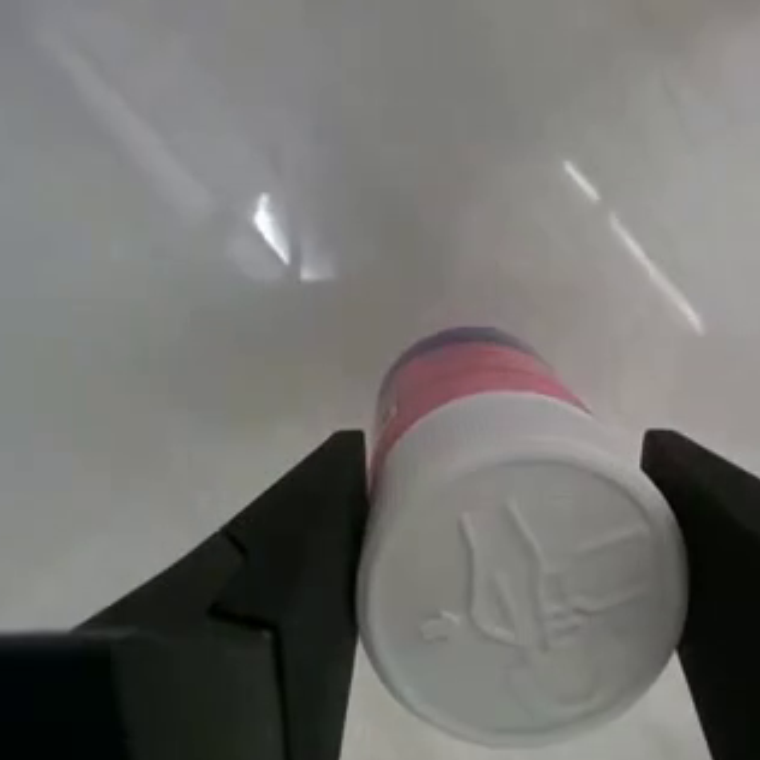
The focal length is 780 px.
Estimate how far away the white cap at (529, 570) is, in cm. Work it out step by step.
Physical size ≈ 3.5 cm
Opposite edges: (361, 570), (681, 570)
Size in the image = 681 - 361 = 320 px
Distance = focal length × physical size / size in the image = 780 × 3.5 / 320 = 8.5 cm
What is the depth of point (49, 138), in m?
0.18
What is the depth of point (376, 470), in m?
0.10
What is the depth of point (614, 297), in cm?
18.8
